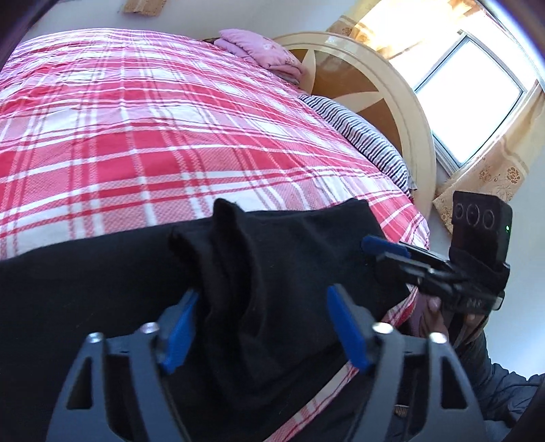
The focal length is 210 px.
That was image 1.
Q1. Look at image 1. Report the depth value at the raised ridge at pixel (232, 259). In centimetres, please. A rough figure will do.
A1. Roughly 11cm.

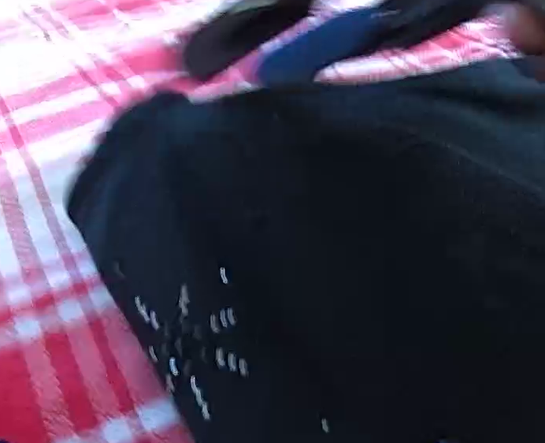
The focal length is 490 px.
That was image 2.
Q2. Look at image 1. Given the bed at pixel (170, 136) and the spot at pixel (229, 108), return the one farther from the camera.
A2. The spot at pixel (229, 108).

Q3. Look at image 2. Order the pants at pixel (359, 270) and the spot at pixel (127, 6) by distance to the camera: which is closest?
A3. The pants at pixel (359, 270).

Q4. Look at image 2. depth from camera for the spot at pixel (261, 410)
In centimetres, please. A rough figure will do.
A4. Roughly 11cm.

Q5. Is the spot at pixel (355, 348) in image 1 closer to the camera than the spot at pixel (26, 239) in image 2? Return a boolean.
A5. True

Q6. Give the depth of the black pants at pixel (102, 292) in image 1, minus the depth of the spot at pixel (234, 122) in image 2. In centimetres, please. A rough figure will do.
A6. -6cm.

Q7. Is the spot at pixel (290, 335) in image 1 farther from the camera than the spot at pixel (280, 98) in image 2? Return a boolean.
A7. False

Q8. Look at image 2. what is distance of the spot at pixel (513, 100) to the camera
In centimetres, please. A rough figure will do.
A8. Roughly 19cm.

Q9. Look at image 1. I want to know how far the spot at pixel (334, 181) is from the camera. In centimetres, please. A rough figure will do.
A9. Roughly 30cm.

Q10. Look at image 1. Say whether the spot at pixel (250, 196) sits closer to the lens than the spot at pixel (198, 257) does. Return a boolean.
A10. False

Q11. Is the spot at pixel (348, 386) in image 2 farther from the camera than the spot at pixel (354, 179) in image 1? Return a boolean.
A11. False

